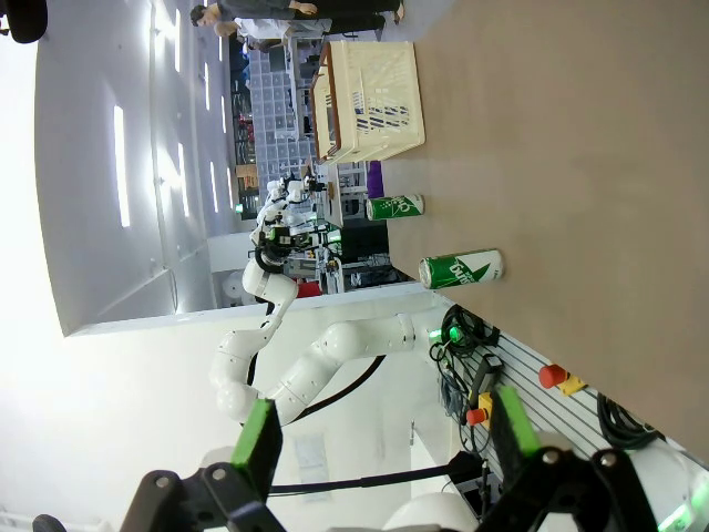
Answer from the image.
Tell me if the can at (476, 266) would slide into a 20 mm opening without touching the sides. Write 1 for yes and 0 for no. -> 0
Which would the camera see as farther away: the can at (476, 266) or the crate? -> the crate
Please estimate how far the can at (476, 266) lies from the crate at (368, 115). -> 433 mm
